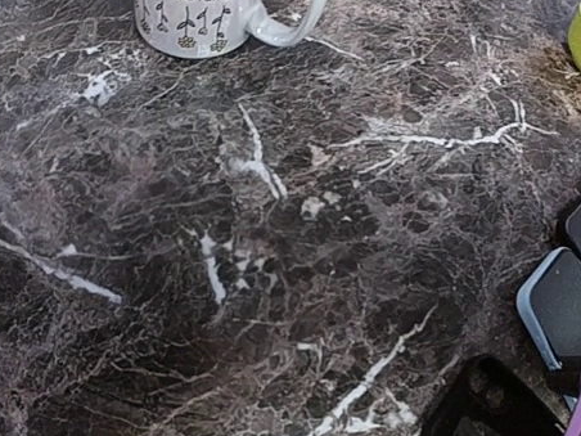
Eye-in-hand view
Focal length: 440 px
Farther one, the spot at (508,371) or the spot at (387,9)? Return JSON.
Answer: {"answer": "spot at (387,9)"}
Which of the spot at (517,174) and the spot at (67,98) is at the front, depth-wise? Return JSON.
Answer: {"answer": "spot at (67,98)"}
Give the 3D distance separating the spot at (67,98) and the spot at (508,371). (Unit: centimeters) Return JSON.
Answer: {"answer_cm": 33.0}
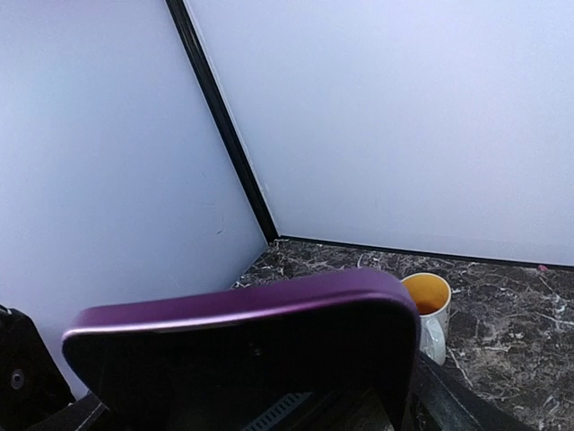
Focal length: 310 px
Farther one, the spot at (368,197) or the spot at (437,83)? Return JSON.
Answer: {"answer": "spot at (368,197)"}
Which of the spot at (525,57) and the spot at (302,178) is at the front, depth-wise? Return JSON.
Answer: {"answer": "spot at (525,57)"}
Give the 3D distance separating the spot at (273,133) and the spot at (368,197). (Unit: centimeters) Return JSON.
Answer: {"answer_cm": 27.0}
